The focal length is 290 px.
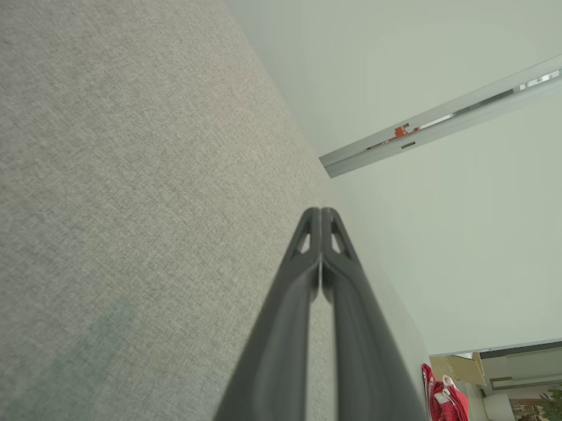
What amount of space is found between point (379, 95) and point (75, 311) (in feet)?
2.219

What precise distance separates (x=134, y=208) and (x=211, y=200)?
2.18 inches

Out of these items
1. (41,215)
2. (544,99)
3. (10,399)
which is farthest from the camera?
(544,99)

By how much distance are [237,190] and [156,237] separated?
8.2cm

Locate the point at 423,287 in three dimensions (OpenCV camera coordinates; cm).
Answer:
(50.7, 27.6, 96.7)

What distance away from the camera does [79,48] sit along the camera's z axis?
0.169 m

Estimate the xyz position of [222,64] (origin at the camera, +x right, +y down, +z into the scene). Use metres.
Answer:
(-0.058, -0.147, 0.285)

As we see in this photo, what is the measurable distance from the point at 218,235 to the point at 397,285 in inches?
37.02

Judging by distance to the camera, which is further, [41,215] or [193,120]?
[193,120]

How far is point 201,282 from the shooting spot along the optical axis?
189mm

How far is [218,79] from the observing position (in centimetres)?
27.0

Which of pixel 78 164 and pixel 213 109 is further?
pixel 213 109

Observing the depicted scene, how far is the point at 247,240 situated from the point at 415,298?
3.224 feet

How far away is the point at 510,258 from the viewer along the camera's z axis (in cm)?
80.4

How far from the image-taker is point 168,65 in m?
0.222

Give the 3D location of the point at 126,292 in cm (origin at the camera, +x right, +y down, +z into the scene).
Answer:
(-7.8, 4.2, 15.4)

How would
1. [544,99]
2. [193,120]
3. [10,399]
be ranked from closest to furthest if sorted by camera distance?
1. [10,399]
2. [193,120]
3. [544,99]

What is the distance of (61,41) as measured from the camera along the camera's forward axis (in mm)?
162

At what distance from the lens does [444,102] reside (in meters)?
0.607

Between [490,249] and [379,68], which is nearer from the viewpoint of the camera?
[379,68]

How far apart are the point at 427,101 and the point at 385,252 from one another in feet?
1.614

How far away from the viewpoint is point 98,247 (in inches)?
5.87

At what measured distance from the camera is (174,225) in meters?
0.185
